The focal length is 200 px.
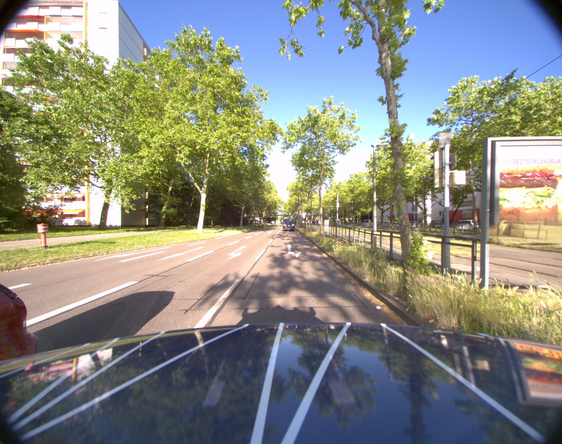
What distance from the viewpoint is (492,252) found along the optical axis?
323 cm

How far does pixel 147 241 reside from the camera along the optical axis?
49.6 feet

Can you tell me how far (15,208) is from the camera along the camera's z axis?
545 inches

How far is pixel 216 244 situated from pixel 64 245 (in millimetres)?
8570

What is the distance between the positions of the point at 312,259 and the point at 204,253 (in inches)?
261

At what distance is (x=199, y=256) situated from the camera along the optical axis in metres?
10.4

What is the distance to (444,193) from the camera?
5.65 m

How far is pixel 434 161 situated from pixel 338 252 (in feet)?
14.0

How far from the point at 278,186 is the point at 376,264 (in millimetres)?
74702

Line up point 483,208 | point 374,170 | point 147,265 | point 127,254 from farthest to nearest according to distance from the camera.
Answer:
point 127,254, point 147,265, point 374,170, point 483,208

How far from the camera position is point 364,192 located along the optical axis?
4023cm

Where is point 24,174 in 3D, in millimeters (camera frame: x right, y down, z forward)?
(-18743, -3597, 14352)

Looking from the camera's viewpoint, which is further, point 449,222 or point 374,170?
point 374,170

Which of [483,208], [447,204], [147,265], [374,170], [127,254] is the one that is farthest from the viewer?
[127,254]

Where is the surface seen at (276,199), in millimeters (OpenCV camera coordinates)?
(-1645, -6639, 53396)

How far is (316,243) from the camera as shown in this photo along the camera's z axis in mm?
12990

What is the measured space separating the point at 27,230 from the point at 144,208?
28.7 m

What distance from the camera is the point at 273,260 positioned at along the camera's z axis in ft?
29.3

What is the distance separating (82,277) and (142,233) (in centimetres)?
1625

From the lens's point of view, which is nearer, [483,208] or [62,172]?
[483,208]

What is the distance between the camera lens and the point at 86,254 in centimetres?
1001

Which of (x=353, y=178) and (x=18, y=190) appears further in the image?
(x=353, y=178)

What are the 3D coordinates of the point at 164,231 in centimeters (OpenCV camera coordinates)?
(-1420, 88, 2377)
